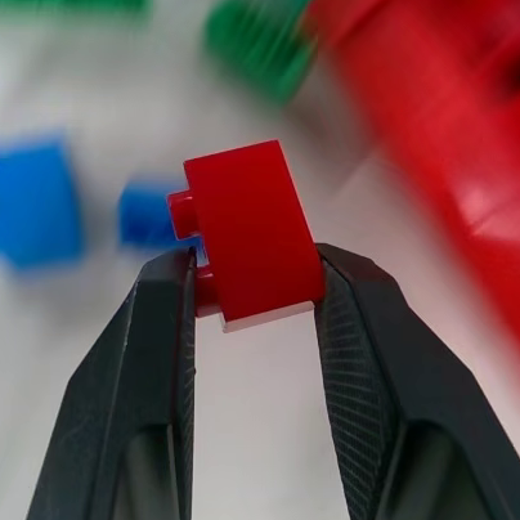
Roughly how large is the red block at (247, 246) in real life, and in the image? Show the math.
Actual size ≈ 3.2 cm
Opposite edges: (222, 152), (267, 321)
Size in the image = √((267 - 222)² + (321 - 152)²) = 175 px
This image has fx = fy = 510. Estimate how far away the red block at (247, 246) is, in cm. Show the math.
Distance from the camera = focal length · actual size / size in the image = 510 · 3.2 / 175 = 9.3 cm
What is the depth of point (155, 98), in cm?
16.5
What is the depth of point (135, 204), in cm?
14.1
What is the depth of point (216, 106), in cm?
16.5
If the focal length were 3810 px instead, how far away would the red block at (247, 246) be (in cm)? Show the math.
Distance from the camera = focal length · actual size / size in the image = 3810 · 3.2 / 175 = 69.7 cm
